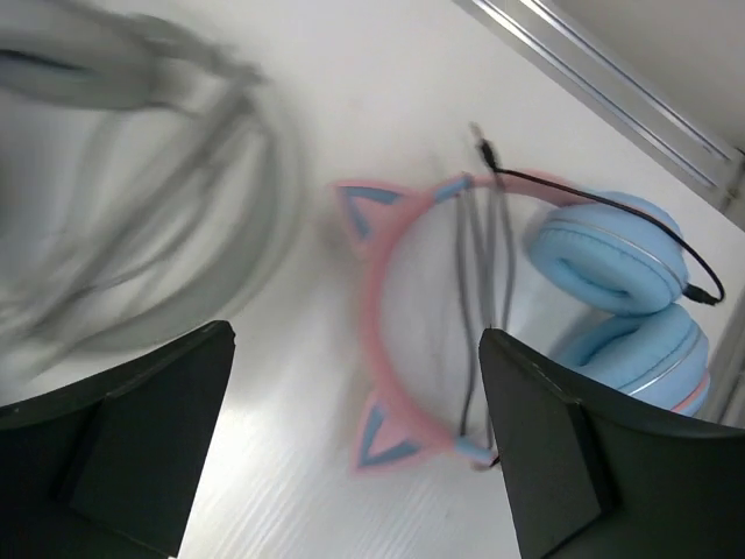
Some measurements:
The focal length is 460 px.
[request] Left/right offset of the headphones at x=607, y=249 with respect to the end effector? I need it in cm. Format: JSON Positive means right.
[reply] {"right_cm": 13.4}
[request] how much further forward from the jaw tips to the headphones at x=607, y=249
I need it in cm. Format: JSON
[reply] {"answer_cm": 9.1}
